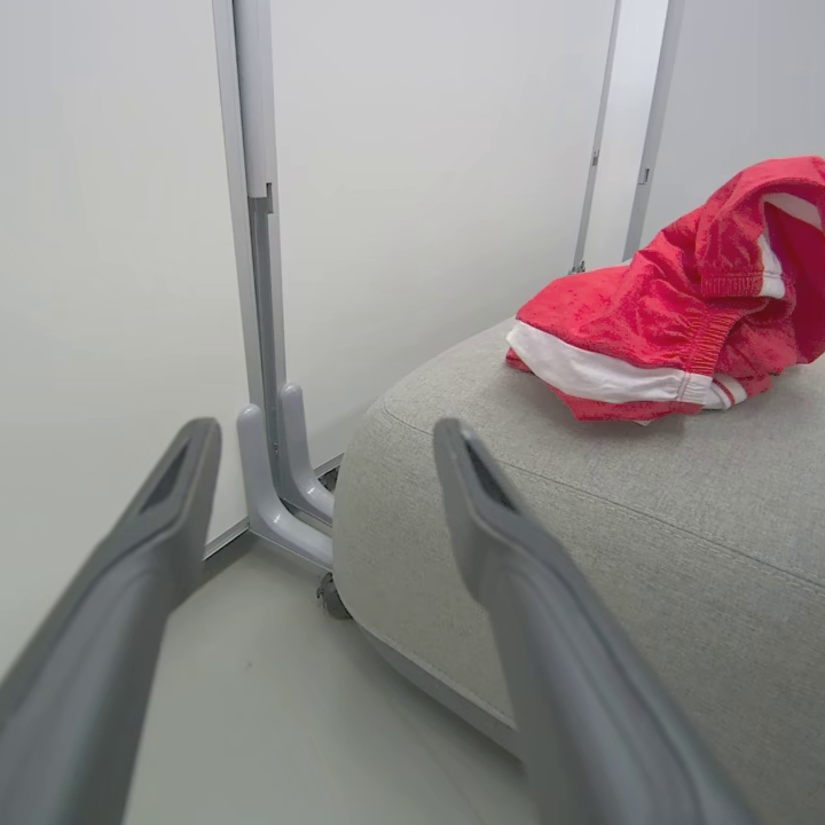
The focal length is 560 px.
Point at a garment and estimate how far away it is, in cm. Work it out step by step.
Position in the image: (658, 336)
Edges: (660, 232), (755, 394)
Span in the image = √((755 − 660)² + (394 − 232)²) = 188 px
Actual span ≈ 13.4 cm
Depth = focal length × actual span ÷ span in the image = 560 × 13.4 ÷ 188 = 39.9 cm
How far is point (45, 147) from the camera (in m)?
0.443
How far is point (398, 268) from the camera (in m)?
0.870
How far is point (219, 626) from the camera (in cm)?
69.2
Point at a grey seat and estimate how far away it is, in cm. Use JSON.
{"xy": [820, 534], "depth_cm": 30.2}
